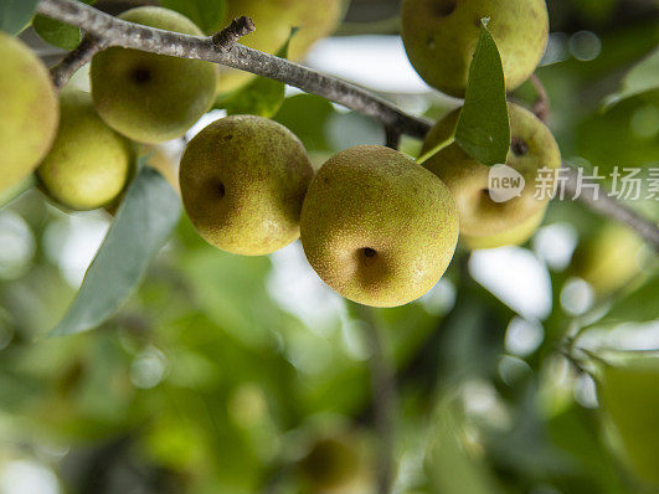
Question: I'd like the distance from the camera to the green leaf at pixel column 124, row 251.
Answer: 35.7 cm

